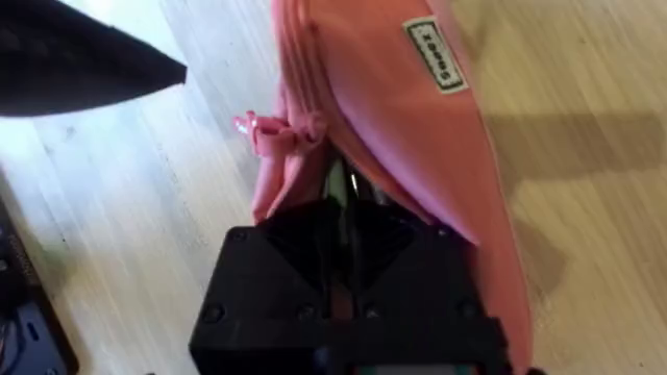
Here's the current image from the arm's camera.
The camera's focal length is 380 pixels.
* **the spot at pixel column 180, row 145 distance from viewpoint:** 26.2 cm
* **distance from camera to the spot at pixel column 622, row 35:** 19.5 cm
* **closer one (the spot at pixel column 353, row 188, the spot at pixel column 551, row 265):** the spot at pixel column 353, row 188
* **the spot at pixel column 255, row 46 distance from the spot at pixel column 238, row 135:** 5.8 cm
